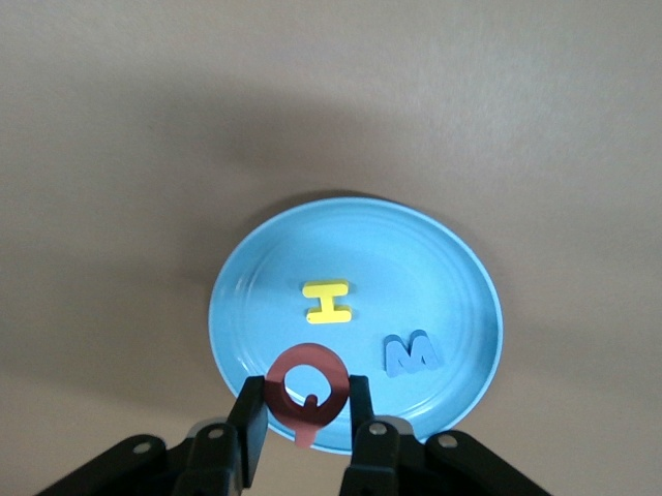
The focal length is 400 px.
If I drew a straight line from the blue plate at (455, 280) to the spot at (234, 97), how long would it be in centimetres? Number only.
18.4
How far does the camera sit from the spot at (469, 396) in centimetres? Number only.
28.1
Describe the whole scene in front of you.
A round blue plate sits on a plain beige surface, with a yellow letter-shaped piece and a blue letter M on it. My black gripper is at the bottom of the view, with a reddish letter Q between its fingers. Soft shadows fall across the surface around the plate.
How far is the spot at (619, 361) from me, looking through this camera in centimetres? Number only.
28.4
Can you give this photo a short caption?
Robot gripper above a plate of letters
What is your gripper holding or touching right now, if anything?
A reddish letter Q
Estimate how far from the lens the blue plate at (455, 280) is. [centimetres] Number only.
26.4
